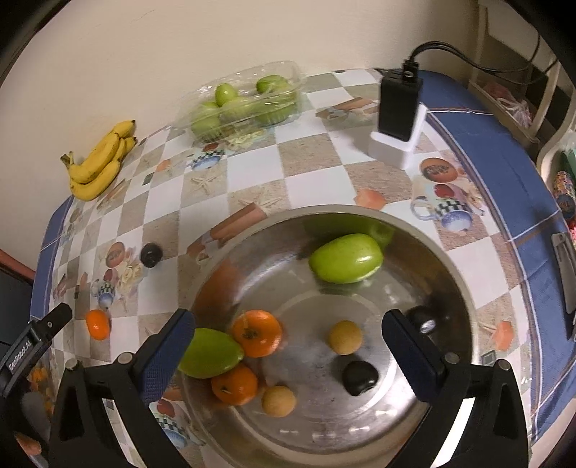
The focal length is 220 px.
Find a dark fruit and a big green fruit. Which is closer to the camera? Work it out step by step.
Dark fruit: pixel (360, 377), depth ≈ 12.8 cm
Big green fruit: pixel (345, 262), depth ≈ 15.3 cm
Comparison: 12.8 < 15.3
Answer: dark fruit
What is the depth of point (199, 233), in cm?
22.7
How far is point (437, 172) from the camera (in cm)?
19.8
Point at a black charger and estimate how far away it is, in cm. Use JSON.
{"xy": [400, 104], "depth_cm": 15.1}
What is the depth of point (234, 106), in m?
0.231
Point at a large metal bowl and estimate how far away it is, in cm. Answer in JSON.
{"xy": [461, 288], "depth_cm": 12.3}
